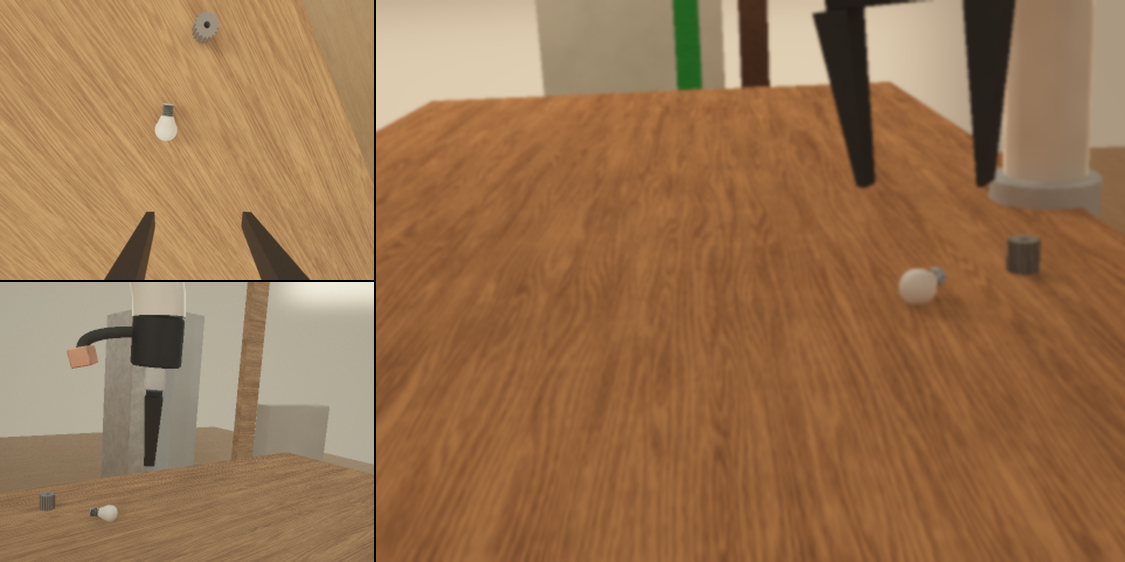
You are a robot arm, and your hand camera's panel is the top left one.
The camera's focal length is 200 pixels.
**Question:** Work out how far the bulb at 166,123 is from the camera's viewpoint. [centimetres]
**Answer:** About 18.3 cm

**Question:** Tell me the distance between the bulb at 166,123 and the gear at 203,31. [centimetres]
**Answer:** About 8.5 cm

**Question:** distance the spot at 250,32 and the spot at 339,175
[centimetres]
**Answer:** About 19.7 cm

